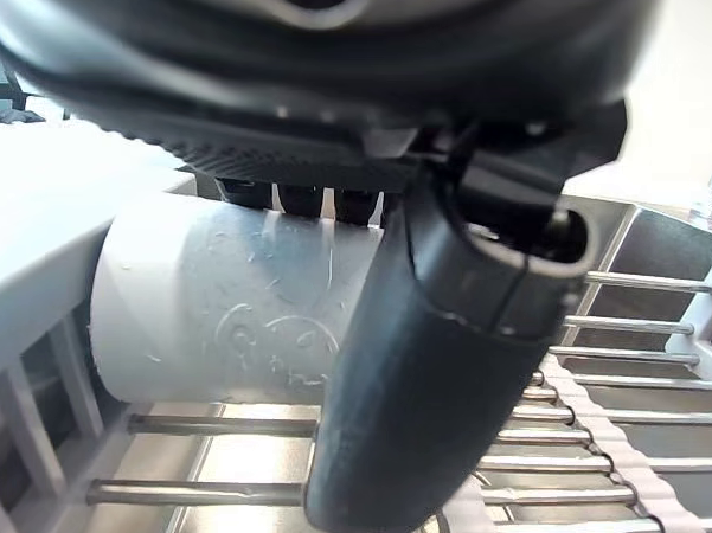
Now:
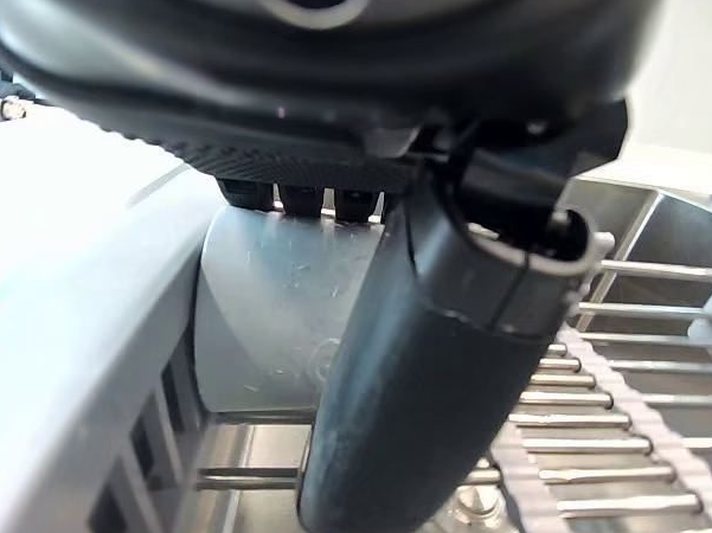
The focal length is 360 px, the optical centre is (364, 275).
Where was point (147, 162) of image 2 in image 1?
[84, 161]
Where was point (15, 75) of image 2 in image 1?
on the gripper
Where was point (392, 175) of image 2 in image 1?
on the gripper
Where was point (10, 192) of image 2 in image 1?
out of view
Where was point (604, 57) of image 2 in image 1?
on the gripper
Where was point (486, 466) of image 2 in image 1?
hidden
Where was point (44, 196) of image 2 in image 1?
out of view
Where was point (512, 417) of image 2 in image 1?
hidden
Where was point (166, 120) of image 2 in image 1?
on the gripper
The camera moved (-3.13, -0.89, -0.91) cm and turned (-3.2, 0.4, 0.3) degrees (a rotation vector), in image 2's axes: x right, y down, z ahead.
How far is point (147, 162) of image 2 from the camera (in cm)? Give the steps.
Same point in image 1: (84, 161)
Lens distortion: small
Without the rotation = (84, 161) rotated by (3.2, -0.4, -0.3) degrees = (74, 139)
Parallax in x = 74 - 147 = -73 px
Pixels from centre = 74 - 364 = -290 px
Depth = (focal length × move right - pixels from centre × move ahead) / parallax = (360 × (-3.13) - (-290) × (-0.91)) / (-73) = (-1126.8 - 263.9) / (-73) = -1390.7 / (-73) = 19.1 cm
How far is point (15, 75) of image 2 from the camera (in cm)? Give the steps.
Same point in image 1: it moves with the camera, so can't triangulate
Depth by eye ≈ 5.0 cm
